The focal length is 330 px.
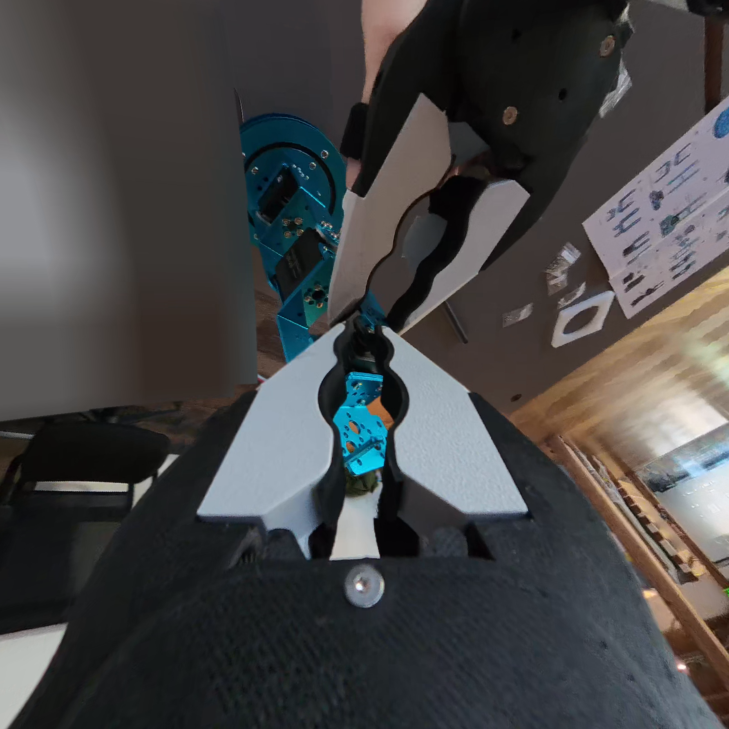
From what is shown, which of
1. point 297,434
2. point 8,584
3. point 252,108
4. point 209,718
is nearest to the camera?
point 209,718

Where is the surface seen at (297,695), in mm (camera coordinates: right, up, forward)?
(-8, -40, 41)

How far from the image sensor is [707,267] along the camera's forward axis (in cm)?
74.1

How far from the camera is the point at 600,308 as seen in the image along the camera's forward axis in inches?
28.55

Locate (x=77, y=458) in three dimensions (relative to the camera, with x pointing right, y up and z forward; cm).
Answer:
(-129.0, -41.7, 151.7)

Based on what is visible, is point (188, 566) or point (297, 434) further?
point (297, 434)

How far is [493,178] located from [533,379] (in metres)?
0.855

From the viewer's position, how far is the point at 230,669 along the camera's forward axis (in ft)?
0.143

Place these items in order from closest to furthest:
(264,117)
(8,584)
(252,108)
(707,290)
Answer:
(264,117)
(252,108)
(8,584)
(707,290)

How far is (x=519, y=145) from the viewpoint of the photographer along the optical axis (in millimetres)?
132

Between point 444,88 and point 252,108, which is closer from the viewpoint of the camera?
point 444,88

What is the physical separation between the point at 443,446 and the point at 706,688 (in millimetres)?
7468

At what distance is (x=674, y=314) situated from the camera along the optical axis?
3095 mm

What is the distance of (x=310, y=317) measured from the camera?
0.210 meters

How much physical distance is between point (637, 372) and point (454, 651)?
4.991m

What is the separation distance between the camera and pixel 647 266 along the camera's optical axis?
666 millimetres

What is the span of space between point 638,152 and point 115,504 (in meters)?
2.390

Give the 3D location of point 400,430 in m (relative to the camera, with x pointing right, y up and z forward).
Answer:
(0.009, -0.016, 0.083)

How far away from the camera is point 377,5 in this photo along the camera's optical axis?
0.433 feet

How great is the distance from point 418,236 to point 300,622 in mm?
184

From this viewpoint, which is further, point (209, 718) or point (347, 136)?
point (347, 136)

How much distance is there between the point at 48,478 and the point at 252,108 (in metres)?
1.974

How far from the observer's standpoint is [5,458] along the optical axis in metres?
1.830
